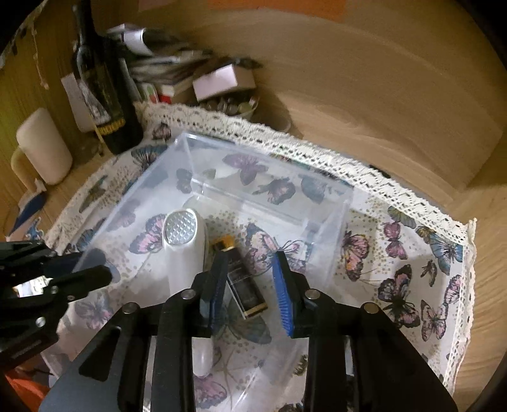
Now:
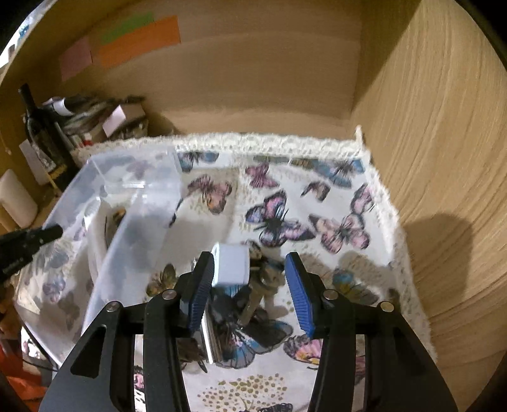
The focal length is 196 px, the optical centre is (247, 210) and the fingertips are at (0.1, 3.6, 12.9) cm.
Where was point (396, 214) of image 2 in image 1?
[472, 321]
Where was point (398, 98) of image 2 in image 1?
out of view
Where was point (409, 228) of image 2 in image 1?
[474, 336]
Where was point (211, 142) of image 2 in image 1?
[348, 170]
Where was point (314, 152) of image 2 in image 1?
[434, 225]
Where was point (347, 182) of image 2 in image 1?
[447, 268]
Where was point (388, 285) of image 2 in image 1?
[440, 371]
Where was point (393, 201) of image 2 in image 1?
[474, 306]
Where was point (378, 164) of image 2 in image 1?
[477, 264]
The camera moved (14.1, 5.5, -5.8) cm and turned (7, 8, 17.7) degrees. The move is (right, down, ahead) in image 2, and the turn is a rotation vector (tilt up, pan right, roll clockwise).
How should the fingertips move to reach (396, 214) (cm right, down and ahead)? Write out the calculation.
Match in image 1: (472, 321)
Lens distortion: too large to triangulate
Depth by eye ≈ 16.4 cm
Right of the camera ≈ 15.8 cm
Down from the camera ≈ 0.5 cm
From the fingertips = (right, down, depth) - fingertips = (15.8, 0.5, 16.4) - (0.1, 3.6, 12.9) = (15.7, -3.1, 3.5) cm
Between the fingers? no
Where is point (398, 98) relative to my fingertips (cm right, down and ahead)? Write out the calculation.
Match in image 1: out of view, so can't triangulate
Depth by eye ≈ 14.4 cm
Right of the camera ≈ 17.1 cm
Down from the camera ≈ -12.7 cm
From the fingertips = (right, down, depth) - fingertips = (17.1, -12.7, 14.4) - (0.1, 3.6, 12.9) = (17.0, -16.3, 1.5) cm
Between the fingers? no
